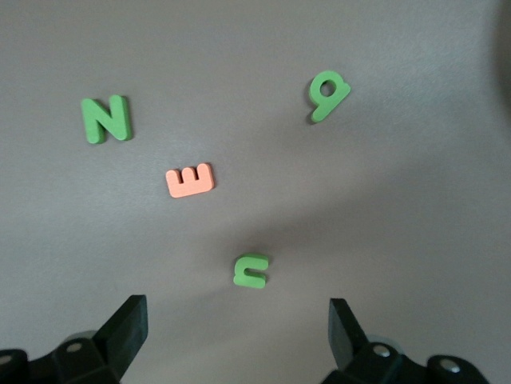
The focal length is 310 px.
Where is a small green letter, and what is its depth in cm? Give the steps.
Location: (241, 270)
Opposite edges: (248, 286), (253, 253)
Size in the image = √((253 - 248)² + (286 - 253)²) = 33 px
True size ≈ 2.5 cm
Distance from the camera = focal length × true size / size in the image = 310 × 2.5 / 33 = 23.5 cm
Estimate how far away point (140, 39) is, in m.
0.216
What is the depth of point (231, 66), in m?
0.218
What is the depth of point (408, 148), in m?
0.224
